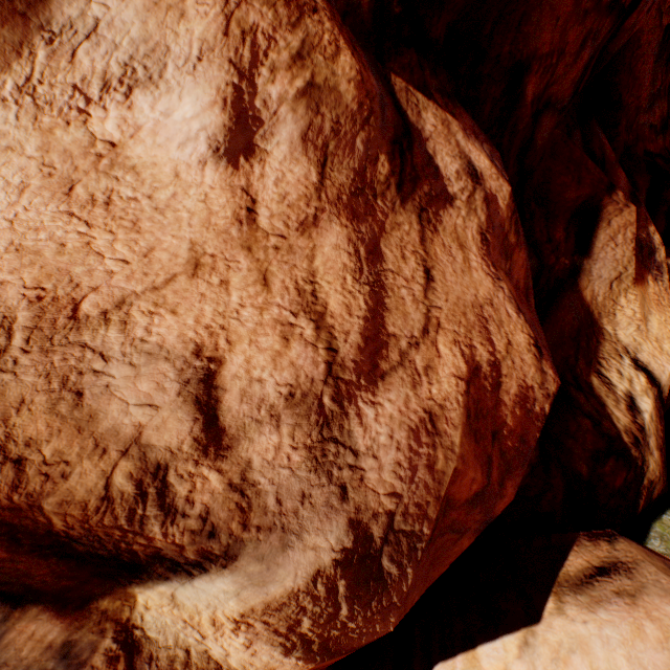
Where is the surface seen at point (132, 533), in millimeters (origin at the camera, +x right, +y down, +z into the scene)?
(-869, 851, 1438)

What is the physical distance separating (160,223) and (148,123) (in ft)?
2.21

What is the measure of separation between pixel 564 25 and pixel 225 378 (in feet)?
19.7

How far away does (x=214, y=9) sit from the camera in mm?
2154

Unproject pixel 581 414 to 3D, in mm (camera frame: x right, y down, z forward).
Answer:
(3306, 1060, 4492)

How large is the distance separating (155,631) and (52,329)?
1.74 m

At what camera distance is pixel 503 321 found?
2.81m

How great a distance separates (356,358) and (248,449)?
0.79 metres

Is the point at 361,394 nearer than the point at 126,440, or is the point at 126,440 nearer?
the point at 126,440

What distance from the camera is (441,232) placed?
2883 mm

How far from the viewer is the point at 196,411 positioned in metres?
1.63

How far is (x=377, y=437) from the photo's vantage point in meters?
1.87

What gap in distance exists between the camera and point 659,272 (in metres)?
5.79

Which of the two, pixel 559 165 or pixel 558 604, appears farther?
pixel 559 165

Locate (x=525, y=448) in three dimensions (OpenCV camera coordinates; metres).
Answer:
(1.48, 0.88, 2.61)

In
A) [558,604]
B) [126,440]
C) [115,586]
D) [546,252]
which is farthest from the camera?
[546,252]

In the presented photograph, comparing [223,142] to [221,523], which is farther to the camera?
[223,142]

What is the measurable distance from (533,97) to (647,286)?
3733mm

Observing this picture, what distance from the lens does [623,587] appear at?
2.64m

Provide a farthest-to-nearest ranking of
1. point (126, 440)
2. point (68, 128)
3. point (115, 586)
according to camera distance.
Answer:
point (68, 128), point (115, 586), point (126, 440)

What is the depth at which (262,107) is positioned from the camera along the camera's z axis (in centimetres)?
227

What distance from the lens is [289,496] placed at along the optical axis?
5.39ft

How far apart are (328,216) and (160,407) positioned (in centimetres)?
159
